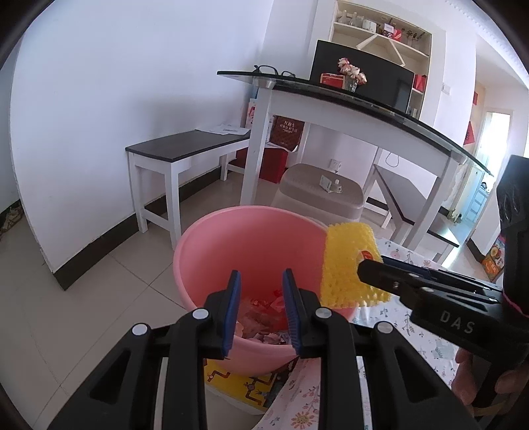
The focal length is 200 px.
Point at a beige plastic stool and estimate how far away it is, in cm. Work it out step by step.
Location: (300, 193)
Edge pixels: (280, 181), (362, 210)
Apparent size = sqrt((362 - 280)**2 + (210 - 181)**2) = 87 px
True size ~ 25.3 cm
Depth = focal length * true size / apparent size = 200 * 25.3 / 87 = 58.2 cm
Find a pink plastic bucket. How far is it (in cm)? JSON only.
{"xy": [256, 240], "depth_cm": 32.4}
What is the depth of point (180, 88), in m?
0.82
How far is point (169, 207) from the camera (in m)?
0.75
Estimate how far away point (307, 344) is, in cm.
6.6
